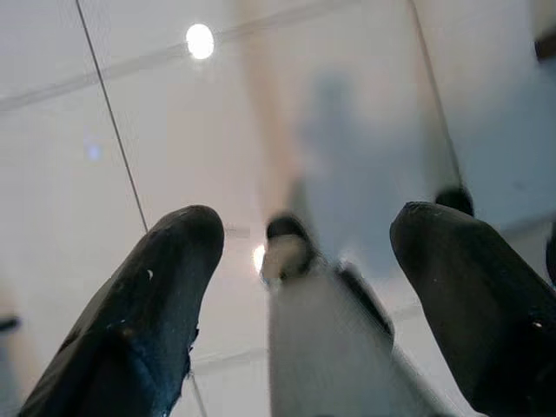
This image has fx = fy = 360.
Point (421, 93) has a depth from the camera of 61.2 cm.
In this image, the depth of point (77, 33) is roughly 61.2 cm.
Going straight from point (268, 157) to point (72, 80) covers 37.0 cm.
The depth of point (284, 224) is 61.4 cm.
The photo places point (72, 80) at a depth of 61.7 cm.
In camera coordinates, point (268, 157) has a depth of 62.2 cm.
